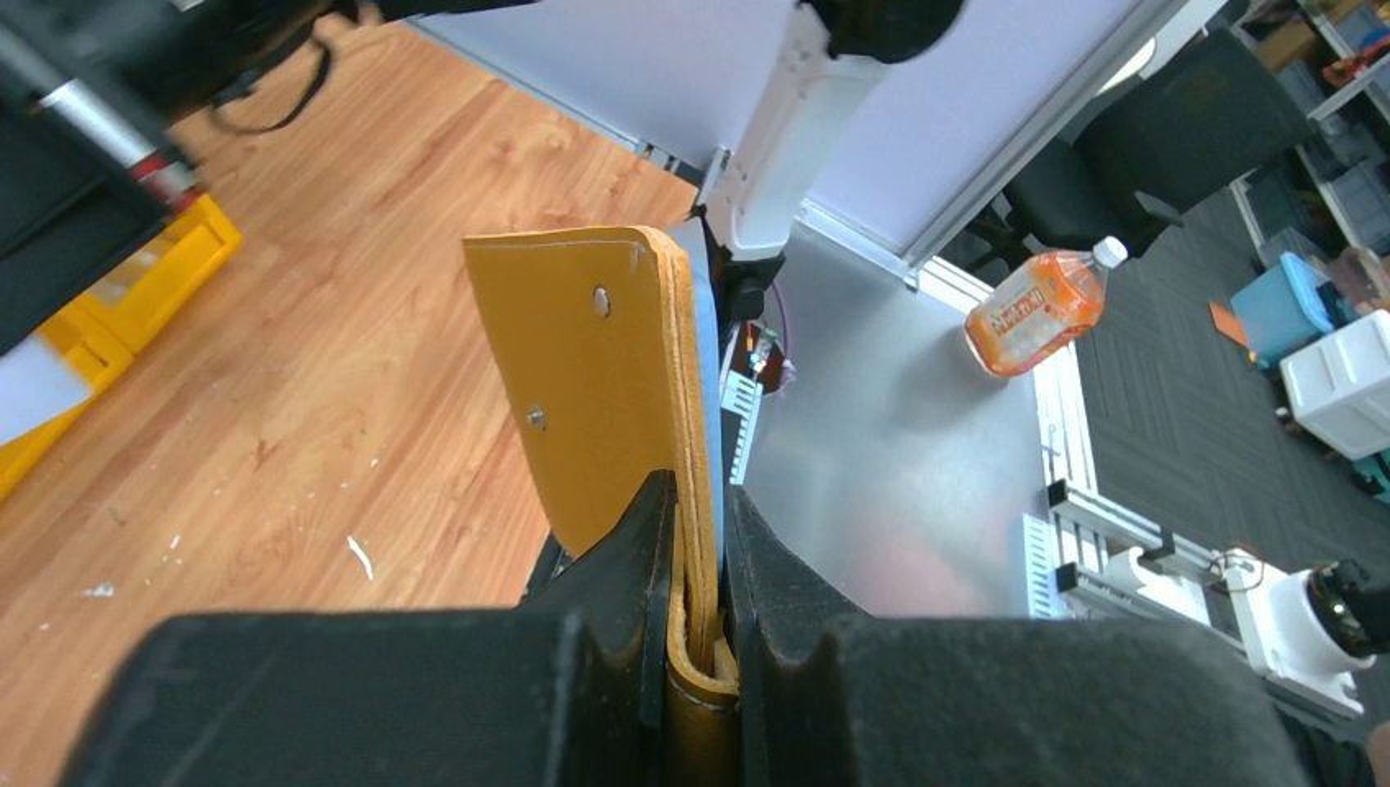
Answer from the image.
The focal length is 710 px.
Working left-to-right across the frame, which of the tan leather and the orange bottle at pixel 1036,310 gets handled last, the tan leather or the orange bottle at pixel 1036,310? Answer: the orange bottle
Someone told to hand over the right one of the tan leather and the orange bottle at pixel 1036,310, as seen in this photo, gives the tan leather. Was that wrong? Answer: yes
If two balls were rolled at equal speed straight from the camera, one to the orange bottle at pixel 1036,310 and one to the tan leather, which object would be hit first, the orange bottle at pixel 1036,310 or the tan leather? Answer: the tan leather
